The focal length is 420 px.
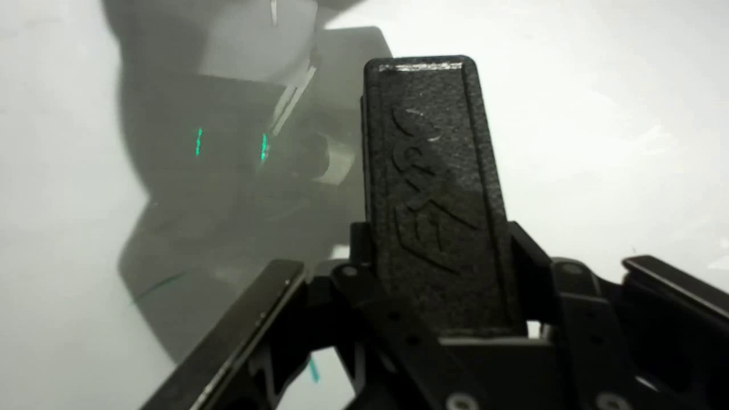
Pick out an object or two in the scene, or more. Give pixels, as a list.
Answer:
- board [598, 103]

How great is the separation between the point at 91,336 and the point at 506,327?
20.0 centimetres

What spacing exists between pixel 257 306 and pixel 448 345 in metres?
0.047

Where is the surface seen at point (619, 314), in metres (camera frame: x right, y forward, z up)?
(0.071, 0.116, -0.030)

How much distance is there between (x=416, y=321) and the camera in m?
0.093

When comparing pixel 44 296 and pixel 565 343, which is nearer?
pixel 565 343

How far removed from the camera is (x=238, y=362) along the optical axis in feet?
0.280

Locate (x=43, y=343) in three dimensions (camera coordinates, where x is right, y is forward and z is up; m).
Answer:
(-0.157, 0.206, -0.068)

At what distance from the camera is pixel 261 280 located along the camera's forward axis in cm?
11.5

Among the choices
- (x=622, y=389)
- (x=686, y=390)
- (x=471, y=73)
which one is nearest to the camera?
(x=622, y=389)

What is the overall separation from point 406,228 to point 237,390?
0.083m

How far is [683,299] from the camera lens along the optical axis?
10.6cm

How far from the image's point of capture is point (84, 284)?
21.7 centimetres

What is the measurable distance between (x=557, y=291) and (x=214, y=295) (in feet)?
0.579

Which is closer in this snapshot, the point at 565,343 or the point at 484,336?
the point at 565,343

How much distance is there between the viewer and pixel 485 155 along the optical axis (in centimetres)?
16.2

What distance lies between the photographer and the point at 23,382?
19.9 cm

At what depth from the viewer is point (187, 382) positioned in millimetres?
80
